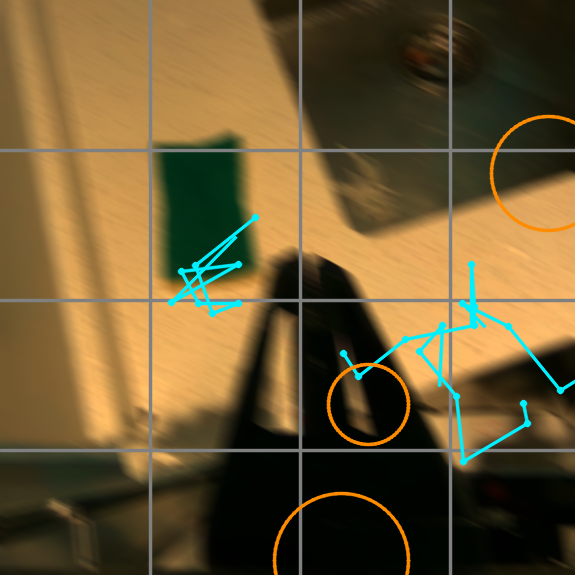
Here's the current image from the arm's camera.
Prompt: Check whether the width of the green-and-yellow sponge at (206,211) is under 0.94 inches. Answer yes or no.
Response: No.

